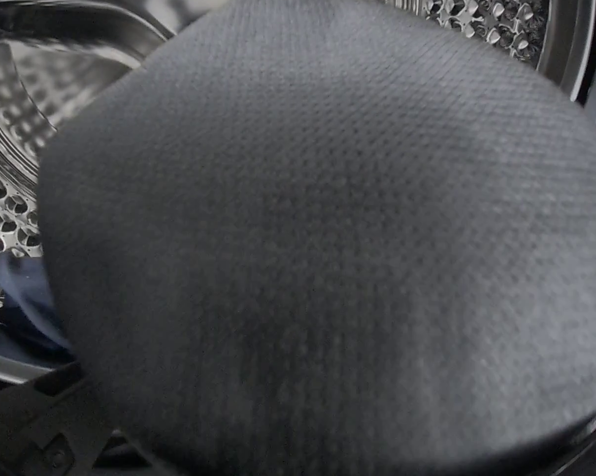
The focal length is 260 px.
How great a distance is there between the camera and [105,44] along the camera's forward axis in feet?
0.454

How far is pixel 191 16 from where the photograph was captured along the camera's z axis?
0.472ft

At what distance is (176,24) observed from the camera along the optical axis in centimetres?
14.5

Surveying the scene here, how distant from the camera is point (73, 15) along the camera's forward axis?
0.109 meters

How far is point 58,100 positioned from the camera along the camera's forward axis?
16.0 cm
